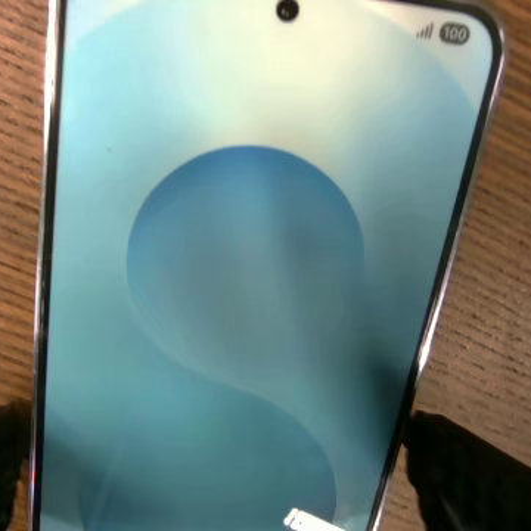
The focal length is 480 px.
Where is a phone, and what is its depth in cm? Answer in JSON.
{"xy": [267, 124], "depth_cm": 7.8}
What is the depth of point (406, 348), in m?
0.091
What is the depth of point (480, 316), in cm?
9.5
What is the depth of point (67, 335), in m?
0.088
